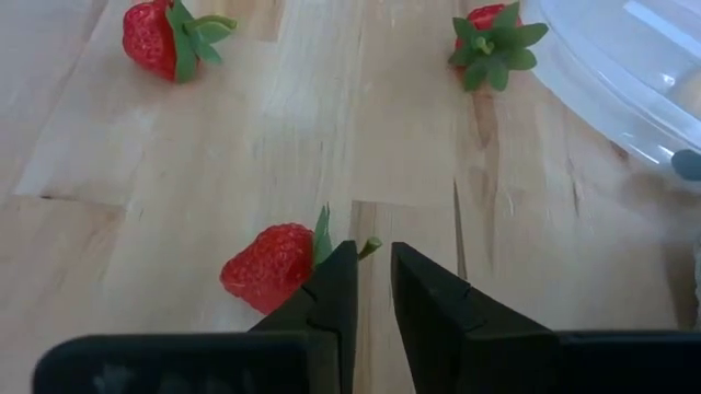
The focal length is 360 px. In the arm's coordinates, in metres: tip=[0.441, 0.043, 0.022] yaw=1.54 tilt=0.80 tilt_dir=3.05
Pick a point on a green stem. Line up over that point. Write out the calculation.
Green stem: at (370, 246)
Spot straight below the gripper: (373, 277)
Offset right in the picture ≈ -0.001 m
Offset up in the picture ≈ 0.011 m
Picture right, in the arm's axes = (cos(yaw), sin(yaw)) = (cos(1.54), sin(1.54)) = (0.031, 1.000)
Picture up, in the arm's axes = (-sin(yaw), cos(yaw)) = (-1.000, 0.031)
Move = offset right · picture right + offset up · picture up = -0.001 · (0.031, 1.000) + 0.011 · (-1.000, 0.031) = (-0.011, -0.001) m
New position = tip + move = (0.441, 0.043) + (-0.011, -0.001) = (0.430, 0.042) m
Distance to move = √((-0.011)² + (-0.001)²) = 0.011 m
Already lined up (within 0.02 m)? 0.011 < 0.02, so yes
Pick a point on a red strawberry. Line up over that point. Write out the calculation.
Red strawberry: at (263, 268)
Spot straight below the gripper: (373, 277)
Offset right in the picture ≈ -0.038 m
Offset up in the picture ≈ -0.002 m
Picture right, in the arm's axes = (cos(yaw), sin(yaw)) = (cos(1.54), sin(1.54)) = (0.031, 1.000)
Picture up, in the arm's axes = (-sin(yaw), cos(yaw)) = (-1.000, 0.031)
Move = offset right · picture right + offset up · picture up = -0.038 · (0.031, 1.000) + (-0.002) · (-1.000, 0.031) = (0.001, -0.038) m
New position = tip + move = (0.441, 0.043) + (0.001, -0.038) = (0.442, 0.005) m
Distance to move = √(0.001² + (-0.038)²) = 0.038 m
Already lined up (within 0.02 m)? 0.038 ≥ 0.02, so no
